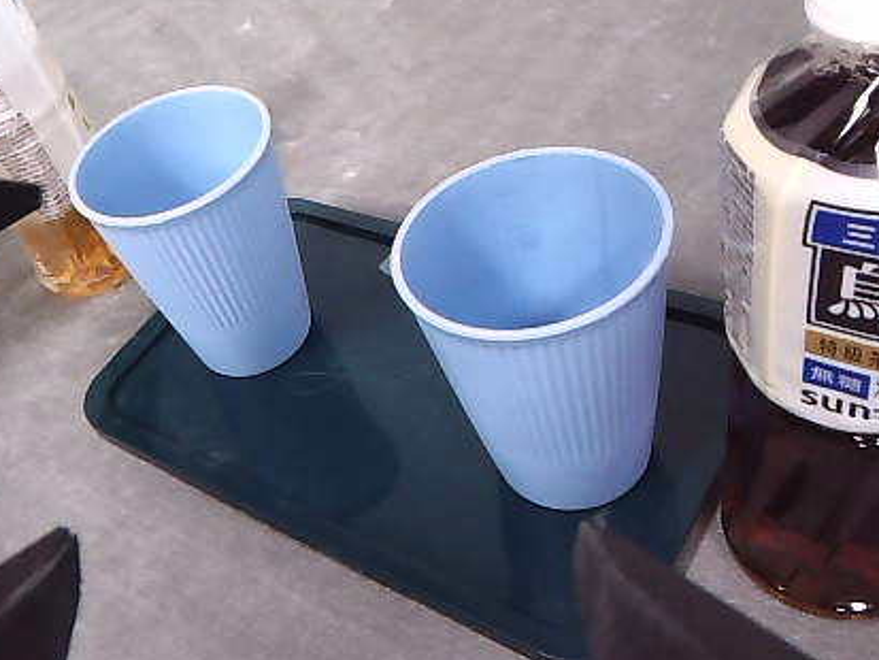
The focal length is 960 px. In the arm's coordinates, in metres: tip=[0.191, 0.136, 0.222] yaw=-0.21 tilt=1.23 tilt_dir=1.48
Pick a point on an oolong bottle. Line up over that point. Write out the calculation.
Oolong bottle: at (863, 245)
Where the gripper would land: below the picture
Error right in the picture ≈ 0.095 m
Error up in the picture ≈ 0.077 m
Picture right, in the arm's axes = (cos(yaw), sin(yaw)) = (cos(-0.21), sin(-0.21)) = (0.978, -0.208)
Picture up, in the arm's axes = (-sin(yaw), cos(yaw)) = (0.208, 0.978)
Move = error right × picture right + error up × picture up = 0.095 × (0.978, -0.208) + 0.077 × (0.208, 0.978) = (0.109, 0.056) m
Goal = tip + move = (0.191, 0.136) + (0.109, 0.056) = (0.300, 0.192) m
Distance to move = √(0.109² + 0.056²) = 0.123 m
Lined up before the move (within 0.02 m)? 0.123 ≥ 0.02, so no
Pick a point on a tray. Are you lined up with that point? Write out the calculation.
Tray: at (330, 482)
Where the gripper would land: below the picture
Error right in the picture ≈ -0.057 m
Error up in the picture ≈ 0.160 m
Picture right, in the arm's axes = (cos(yaw), sin(yaw)) = (cos(-0.21), sin(-0.21)) = (0.978, -0.208)
Picture up, in the arm's axes = (-sin(yaw), cos(yaw)) = (0.208, 0.978)
Move = error right × picture right + error up × picture up = -0.057 × (0.978, -0.208) + 0.160 × (0.208, 0.978) = (-0.022, 0.168) m
Goal = tip + move = (0.191, 0.136) + (-0.022, 0.168) = (0.169, 0.304) m
Distance to move = √((-0.022)² + 0.168²) = 0.169 m
Lined up (within 0.02 m)? 0.169 ≥ 0.02, so no
